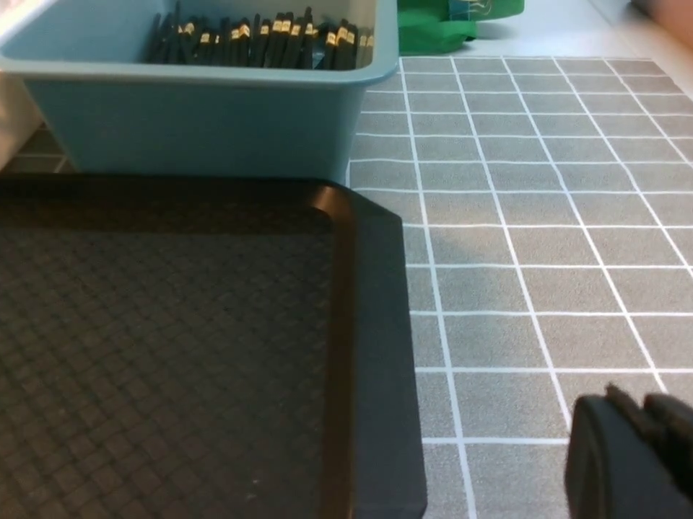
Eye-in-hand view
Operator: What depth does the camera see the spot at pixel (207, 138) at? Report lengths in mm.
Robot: Roughly 395 millimeters from the viewpoint.
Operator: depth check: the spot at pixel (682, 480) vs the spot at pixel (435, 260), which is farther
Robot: The farther one is the spot at pixel (435, 260).
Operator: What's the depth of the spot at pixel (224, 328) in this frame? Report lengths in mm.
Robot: The spot at pixel (224, 328) sits about 322 millimeters away.
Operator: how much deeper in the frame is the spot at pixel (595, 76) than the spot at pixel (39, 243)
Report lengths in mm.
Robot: Around 214 millimeters deeper.
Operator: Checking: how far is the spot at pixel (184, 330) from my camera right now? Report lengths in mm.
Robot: About 321 millimeters from the camera.
